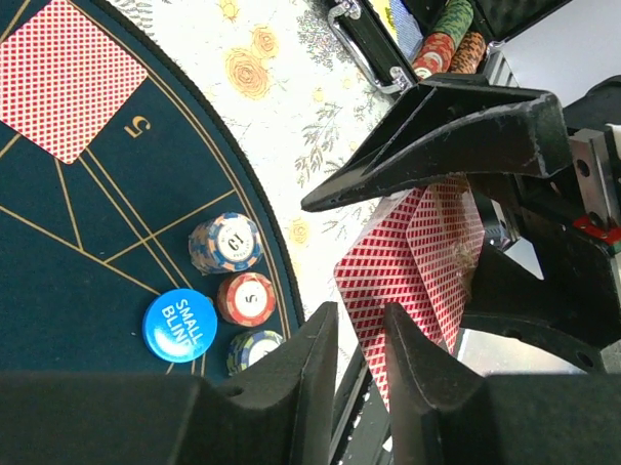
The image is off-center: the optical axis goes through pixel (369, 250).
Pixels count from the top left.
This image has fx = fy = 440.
**pos of the blue disc relative to cam, x right, y up, z backward, in cm**
(-12.8, -4.7, -29.8)

**Assuming camera axes x right, y up, z backward, what's the position vector of the red-backed playing card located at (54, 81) with respect to the gripper fingertips, in cm?**
(-18.8, 12.1, -11.5)

